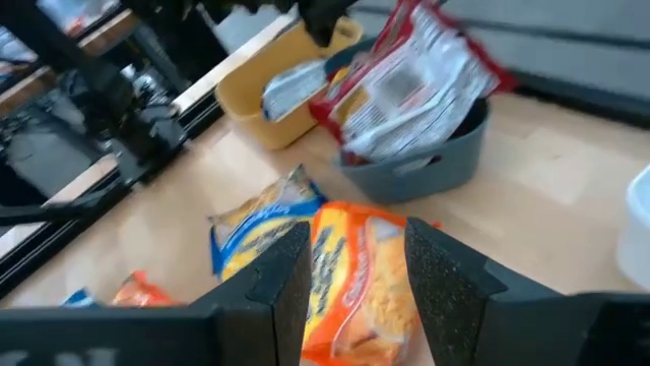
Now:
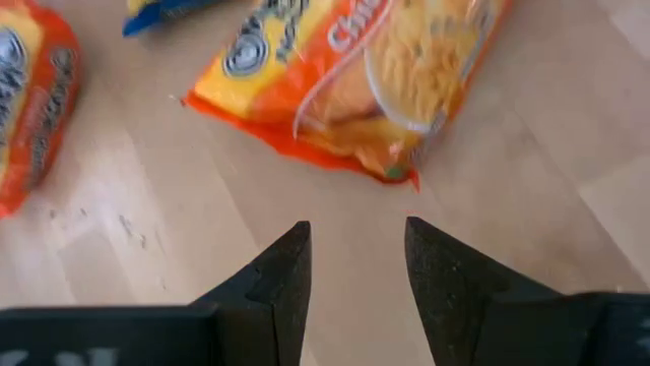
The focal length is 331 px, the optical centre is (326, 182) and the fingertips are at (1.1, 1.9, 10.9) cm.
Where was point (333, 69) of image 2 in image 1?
[348, 316]
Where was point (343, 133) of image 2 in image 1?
[359, 350]
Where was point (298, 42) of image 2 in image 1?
[327, 304]
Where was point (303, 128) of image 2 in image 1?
[336, 351]
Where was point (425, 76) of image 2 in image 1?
[393, 312]
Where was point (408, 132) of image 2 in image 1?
[393, 343]
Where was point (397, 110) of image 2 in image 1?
[385, 332]
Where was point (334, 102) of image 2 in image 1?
[352, 333]
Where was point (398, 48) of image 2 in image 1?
[377, 301]
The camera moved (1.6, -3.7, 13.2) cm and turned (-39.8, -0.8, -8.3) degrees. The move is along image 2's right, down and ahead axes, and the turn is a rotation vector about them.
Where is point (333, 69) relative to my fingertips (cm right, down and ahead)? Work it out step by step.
Match in image 1: (348, 316)
Lens distortion: small
Corrected for the turn = (348, 316) rotated by (39.8, 0.8, 8.3) degrees = (350, 79)
Parallax in x = 350 - 333 = 17 px
Pixels from centre = 350 - 326 = 24 px
Depth = (focal length × move right - pixels from centre × move ahead) / parallax = (331 × 1.6 - 24 × 13.2) / 17 = (529.6 - 316.8) / 17 = 212.8 / 17 = 12.5 cm
Right of the camera = (x - centre x) × depth / focal length = (333 - 326) × 12.5 / 331 = 0.3 cm
Down from the camera = (y - centre y) × depth / focal length = (69 - 182) × 12.5 / 331 = -4.3 cm
From the fingertips = (right, down, depth) - fingertips = (0.3, -4.3, 12.5) - (1.1, 1.9, 10.9) = (-0.8, -6.2, 1.6) cm
Between the fingers? no
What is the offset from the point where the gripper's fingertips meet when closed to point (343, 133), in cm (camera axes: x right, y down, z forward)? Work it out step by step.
Match in image 1: (359, 350)
Lens distortion: small, but the shift is too small to rely on once the turn is undone
Depth by eye ≈ 13.5 cm
Right of the camera = (x - centre x) × depth / focal length = (343 - 326) × 13.5 / 331 = 0.7 cm
Down from the camera = (y - centre y) × depth / focal length = (133 - 182) × 13.5 / 331 = -2.0 cm
From the fingertips = (right, down, depth) - fingertips = (0.7, -2.0, 13.5) - (1.1, 1.9, 10.9) = (-0.4, -3.9, 2.6) cm
Between the fingers? no
